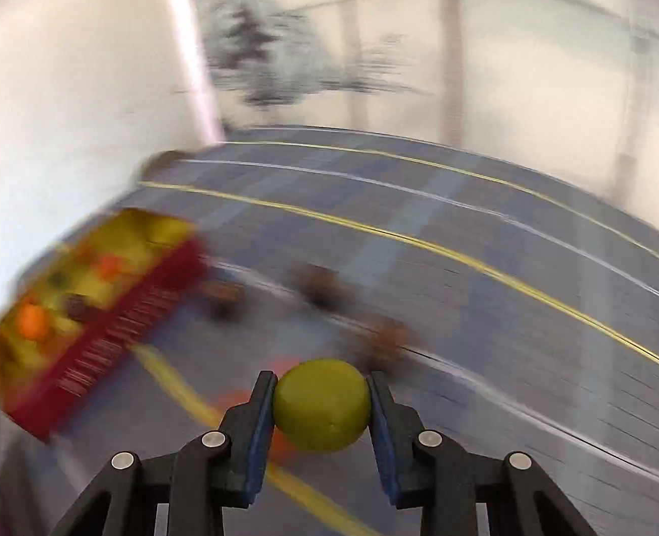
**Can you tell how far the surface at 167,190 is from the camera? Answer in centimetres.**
Approx. 47.1 cm.

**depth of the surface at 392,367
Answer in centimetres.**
Approx. 16.5 cm.

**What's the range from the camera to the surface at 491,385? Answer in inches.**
Approx. 6.3 in.

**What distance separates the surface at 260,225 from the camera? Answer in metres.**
Approx. 0.326 m.

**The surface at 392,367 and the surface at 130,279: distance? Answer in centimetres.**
Approx. 19.3 cm.

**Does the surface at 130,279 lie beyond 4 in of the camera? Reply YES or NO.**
YES.

